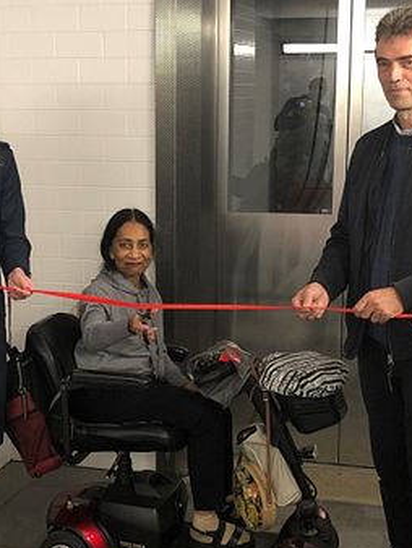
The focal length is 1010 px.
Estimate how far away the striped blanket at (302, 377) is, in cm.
326.6
